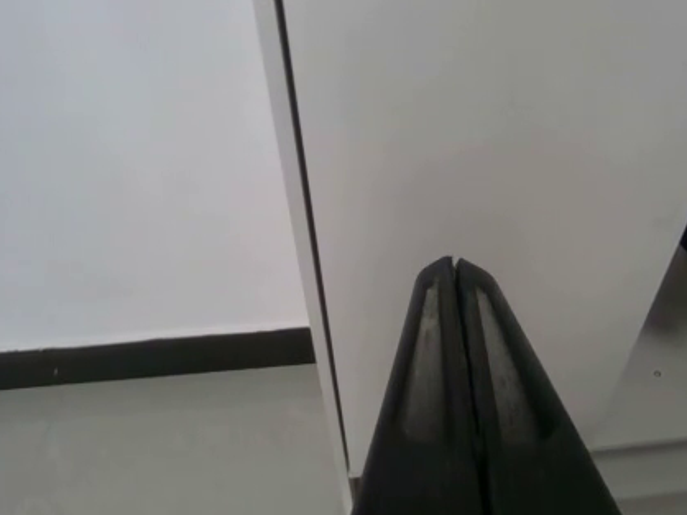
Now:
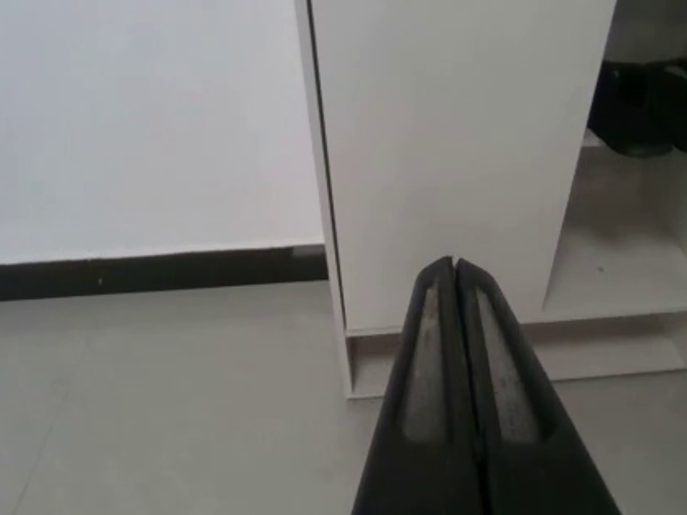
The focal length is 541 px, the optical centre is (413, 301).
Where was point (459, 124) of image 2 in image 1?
[502, 256]
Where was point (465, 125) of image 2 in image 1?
[512, 258]
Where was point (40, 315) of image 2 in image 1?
out of view
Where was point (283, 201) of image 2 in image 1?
[270, 282]
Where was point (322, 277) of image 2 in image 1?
[319, 361]
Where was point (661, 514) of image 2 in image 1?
out of view
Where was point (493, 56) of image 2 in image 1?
[558, 174]
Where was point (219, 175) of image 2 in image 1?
[192, 255]
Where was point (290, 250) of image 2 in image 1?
[279, 334]
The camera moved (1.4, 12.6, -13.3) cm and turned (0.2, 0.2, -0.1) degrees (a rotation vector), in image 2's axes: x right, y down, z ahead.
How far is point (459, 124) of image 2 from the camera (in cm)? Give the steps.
In image 1: (502, 256)
Lens distortion: small
Without the rotation = (502, 256) rotated by (-0.2, -0.2, 0.1) degrees = (500, 258)
Disparity in y = 258 - 124 = 134 px
Pixels from centre = 258 - 301 = -43 px
Depth = (focal length * move down - pixels from centre * move ahead) / disparity = (541 * 12.6 - (-43) * (-13.3)) / 134 = (6816.6 - 571.9) / 134 = 6244.7 / 134 = 46.6 cm
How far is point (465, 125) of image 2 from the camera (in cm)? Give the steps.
In image 1: (512, 258)
Lens distortion: small
Without the rotation = (512, 258) rotated by (-0.2, -0.2, 0.1) degrees = (510, 260)
Disparity in y = 260 - 125 = 135 px
Pixels from centre = 260 - 301 = -41 px
Depth = (focal length * move down - pixels from centre * move ahead) / disparity = (541 * 12.6 - (-41) * (-13.3)) / 135 = (6816.6 - 545.3) / 135 = 6271.3 / 135 = 46.5 cm
